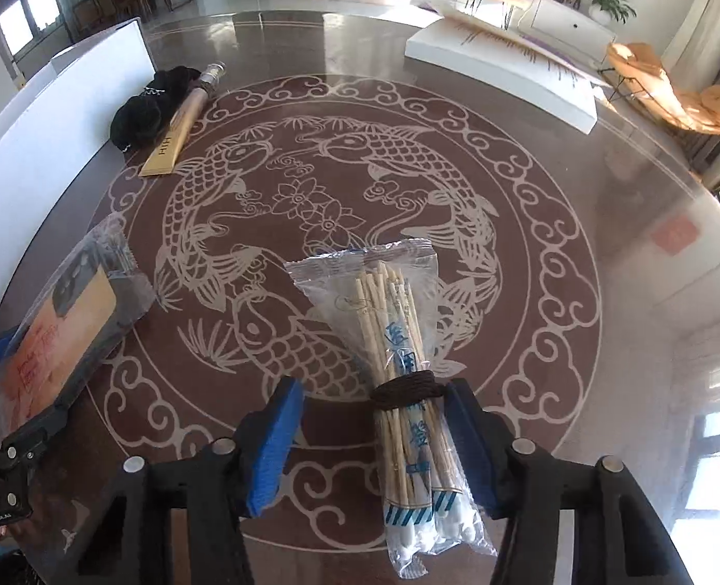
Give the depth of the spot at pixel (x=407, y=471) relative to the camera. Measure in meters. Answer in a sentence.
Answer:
The z-distance from the camera to the spot at pixel (x=407, y=471) is 0.097 m.
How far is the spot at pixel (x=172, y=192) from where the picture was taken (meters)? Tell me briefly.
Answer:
The spot at pixel (x=172, y=192) sits 0.184 m from the camera.
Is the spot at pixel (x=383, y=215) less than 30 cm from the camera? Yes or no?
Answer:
Yes.
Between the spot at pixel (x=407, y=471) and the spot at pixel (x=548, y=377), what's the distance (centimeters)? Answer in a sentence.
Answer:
The vector from the spot at pixel (x=407, y=471) to the spot at pixel (x=548, y=377) has a length of 9.3 cm.
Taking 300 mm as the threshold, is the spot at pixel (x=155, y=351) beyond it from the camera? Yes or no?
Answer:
No.
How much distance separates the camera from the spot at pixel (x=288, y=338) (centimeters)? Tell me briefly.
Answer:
The depth of the spot at pixel (x=288, y=338) is 14.6 cm.
